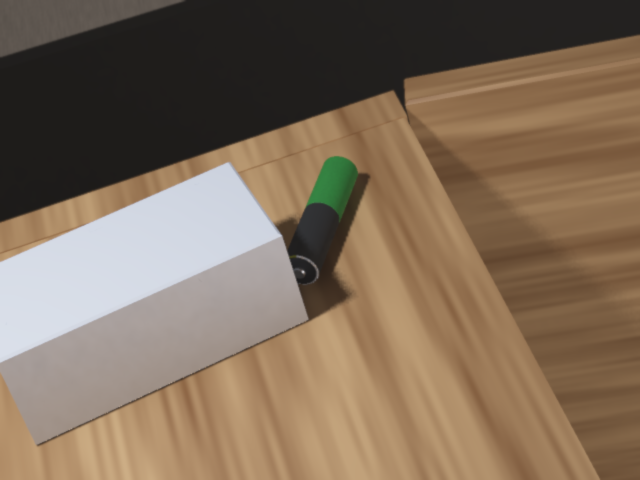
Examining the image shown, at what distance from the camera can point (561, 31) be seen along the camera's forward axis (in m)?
1.501

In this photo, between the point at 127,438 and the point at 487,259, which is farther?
the point at 487,259

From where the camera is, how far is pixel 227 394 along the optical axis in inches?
16.87

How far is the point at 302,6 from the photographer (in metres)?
1.435

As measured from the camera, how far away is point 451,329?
42.8cm

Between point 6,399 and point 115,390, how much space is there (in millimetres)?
36

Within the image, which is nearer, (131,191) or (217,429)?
(217,429)

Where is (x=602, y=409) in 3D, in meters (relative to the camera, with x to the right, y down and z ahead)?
(0.100, 0.060, 0.593)

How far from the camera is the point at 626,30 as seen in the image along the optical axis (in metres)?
1.514

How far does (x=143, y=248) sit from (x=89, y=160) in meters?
1.068

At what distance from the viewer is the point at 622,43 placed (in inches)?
20.01

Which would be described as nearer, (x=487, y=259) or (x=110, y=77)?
(x=487, y=259)

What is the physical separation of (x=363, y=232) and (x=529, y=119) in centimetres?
7.9

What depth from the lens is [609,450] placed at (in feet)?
1.988

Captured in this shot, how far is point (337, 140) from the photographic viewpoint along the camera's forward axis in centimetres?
50.4

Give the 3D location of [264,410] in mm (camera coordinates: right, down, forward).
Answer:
(-14, 43, 421)

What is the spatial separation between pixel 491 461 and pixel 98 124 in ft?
3.647
